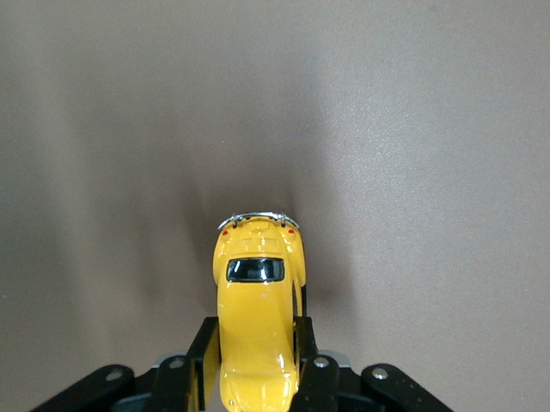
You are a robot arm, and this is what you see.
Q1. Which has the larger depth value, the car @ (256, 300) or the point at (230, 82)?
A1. point at (230, 82)

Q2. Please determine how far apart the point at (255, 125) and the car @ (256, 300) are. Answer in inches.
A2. 3.4

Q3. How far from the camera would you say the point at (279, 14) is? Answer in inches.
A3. 6.3

